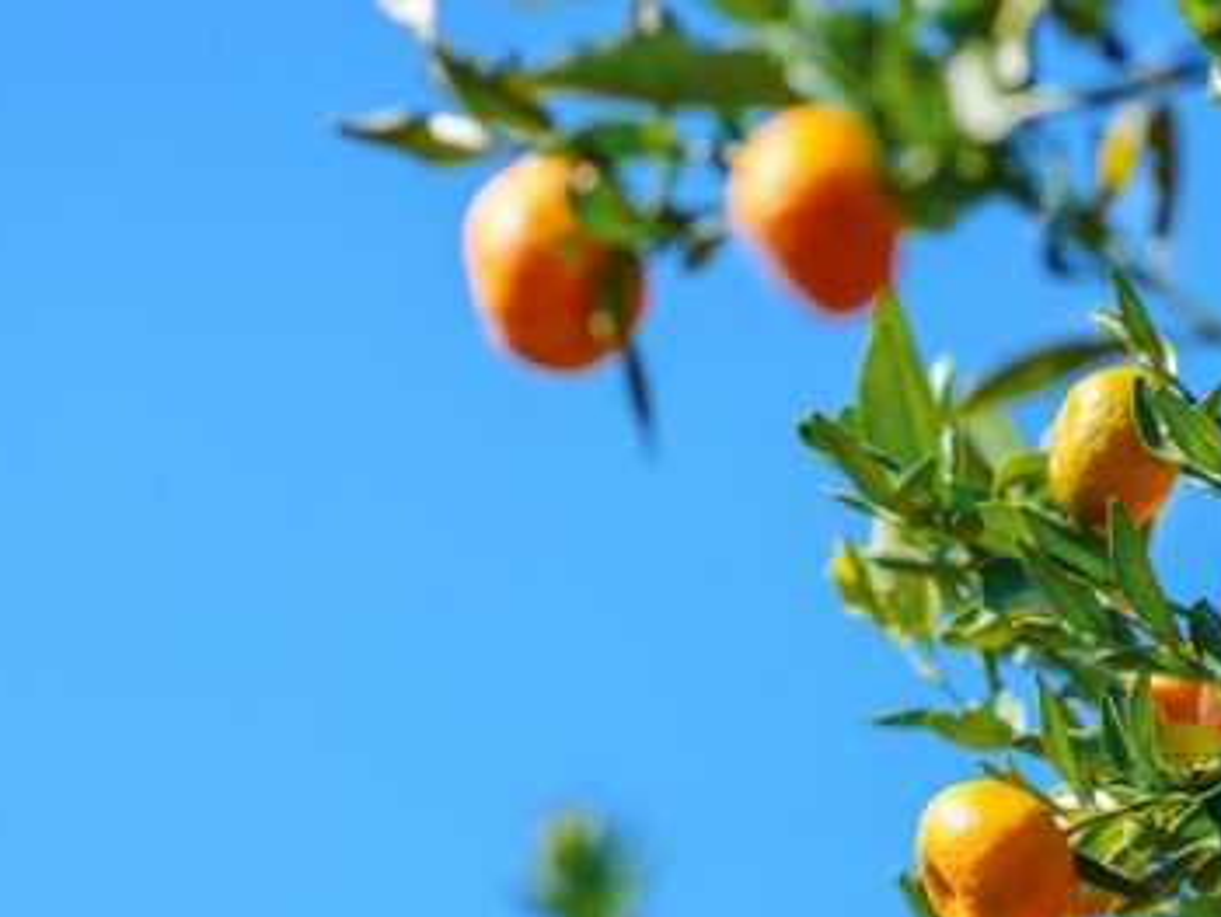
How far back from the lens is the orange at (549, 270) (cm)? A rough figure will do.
about 92 cm
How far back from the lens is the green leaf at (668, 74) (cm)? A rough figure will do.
about 78 cm
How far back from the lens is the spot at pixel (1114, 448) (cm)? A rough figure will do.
about 116 cm
